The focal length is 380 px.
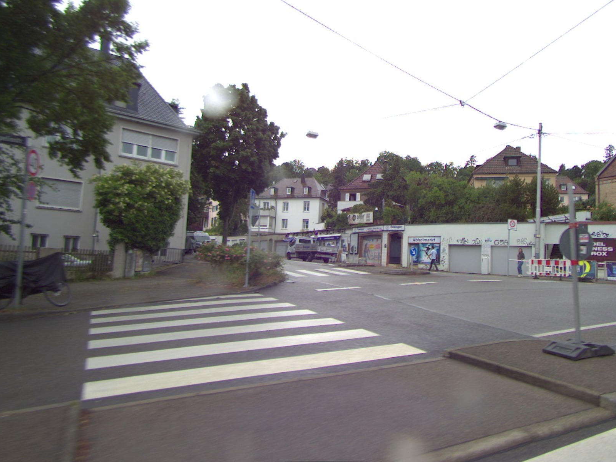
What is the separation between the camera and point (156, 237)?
17333 millimetres

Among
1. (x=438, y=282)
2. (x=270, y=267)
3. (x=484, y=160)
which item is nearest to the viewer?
(x=438, y=282)

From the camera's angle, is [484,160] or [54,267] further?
[484,160]

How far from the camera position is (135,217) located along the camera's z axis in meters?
16.1

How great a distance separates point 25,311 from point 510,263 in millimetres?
26218

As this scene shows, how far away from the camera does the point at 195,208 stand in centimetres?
3955

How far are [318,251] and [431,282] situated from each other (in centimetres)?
2123

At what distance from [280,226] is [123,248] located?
173 feet

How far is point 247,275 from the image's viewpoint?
12.4 meters

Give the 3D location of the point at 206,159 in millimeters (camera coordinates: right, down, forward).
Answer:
(-7748, -5269, 29519)

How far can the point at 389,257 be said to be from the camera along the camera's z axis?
32.1 m

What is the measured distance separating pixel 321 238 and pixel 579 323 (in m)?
34.5

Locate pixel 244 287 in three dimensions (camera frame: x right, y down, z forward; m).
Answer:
(-1.89, 1.62, 11.46)

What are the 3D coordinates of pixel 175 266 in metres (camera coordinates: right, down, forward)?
(-6.97, 1.79, 20.38)

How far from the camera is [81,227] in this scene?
21077 millimetres

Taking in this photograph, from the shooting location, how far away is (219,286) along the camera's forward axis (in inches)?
469

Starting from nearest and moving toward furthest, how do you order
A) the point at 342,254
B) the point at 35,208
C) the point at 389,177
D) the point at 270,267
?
1. the point at 270,267
2. the point at 35,208
3. the point at 342,254
4. the point at 389,177

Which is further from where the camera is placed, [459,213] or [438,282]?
[459,213]

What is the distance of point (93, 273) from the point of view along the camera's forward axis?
49.7ft

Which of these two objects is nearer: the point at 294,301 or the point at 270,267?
the point at 294,301

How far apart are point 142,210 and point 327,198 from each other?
46.4 meters

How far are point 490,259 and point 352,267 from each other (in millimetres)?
13064

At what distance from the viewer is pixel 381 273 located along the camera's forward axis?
616 inches
